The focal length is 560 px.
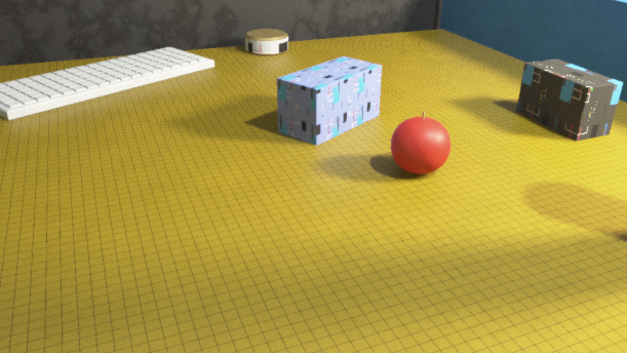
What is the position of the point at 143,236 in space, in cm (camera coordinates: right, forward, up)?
(-16.2, 54.9, -5.7)

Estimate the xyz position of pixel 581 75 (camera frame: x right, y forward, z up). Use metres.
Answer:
(0.370, 0.762, 0.140)

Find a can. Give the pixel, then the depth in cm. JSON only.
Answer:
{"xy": [266, 42], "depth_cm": 109.8}

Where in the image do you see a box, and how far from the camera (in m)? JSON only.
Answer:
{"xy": [327, 99], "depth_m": 0.725}

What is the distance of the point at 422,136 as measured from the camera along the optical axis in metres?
0.626

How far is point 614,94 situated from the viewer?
73.9cm

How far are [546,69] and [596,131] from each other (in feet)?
0.369

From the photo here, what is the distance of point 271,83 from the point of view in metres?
0.963

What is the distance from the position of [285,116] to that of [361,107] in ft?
0.366

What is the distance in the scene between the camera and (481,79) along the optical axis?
3.255 ft

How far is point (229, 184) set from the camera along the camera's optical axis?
2.111 feet

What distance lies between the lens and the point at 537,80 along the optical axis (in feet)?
2.620

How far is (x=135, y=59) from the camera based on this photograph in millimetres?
1027

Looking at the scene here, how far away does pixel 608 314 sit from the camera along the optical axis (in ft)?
1.452
